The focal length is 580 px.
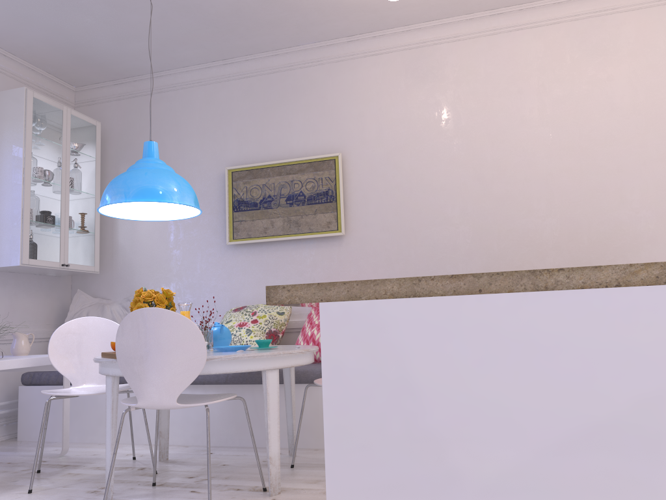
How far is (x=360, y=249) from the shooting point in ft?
14.1

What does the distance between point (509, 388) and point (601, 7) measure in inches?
147

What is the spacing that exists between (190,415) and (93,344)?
0.80 m

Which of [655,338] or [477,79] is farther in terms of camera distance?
[477,79]

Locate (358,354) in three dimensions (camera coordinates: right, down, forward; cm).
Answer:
(6, 23, 128)

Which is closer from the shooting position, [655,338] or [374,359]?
[655,338]

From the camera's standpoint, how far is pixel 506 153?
4.07 meters

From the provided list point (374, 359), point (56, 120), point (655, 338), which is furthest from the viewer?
point (56, 120)

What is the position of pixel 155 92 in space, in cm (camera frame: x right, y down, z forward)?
(-154, -136, 500)

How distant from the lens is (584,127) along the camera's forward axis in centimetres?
394

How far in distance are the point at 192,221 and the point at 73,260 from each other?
0.97m

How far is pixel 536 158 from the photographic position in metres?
4.01

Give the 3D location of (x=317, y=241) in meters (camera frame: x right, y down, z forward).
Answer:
(-0.12, -0.06, 4.42)

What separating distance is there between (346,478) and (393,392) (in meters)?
0.22

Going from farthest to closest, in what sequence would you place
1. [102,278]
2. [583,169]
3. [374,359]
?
[102,278], [583,169], [374,359]

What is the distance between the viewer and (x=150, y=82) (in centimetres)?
500

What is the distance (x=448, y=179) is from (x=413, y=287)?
120 inches

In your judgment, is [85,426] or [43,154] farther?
[43,154]

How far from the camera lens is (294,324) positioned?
14.4ft

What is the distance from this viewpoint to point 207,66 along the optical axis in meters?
4.80

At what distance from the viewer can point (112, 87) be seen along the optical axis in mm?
5109

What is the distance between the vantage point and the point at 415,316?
1.25 m

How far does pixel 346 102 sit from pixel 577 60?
1.67 metres
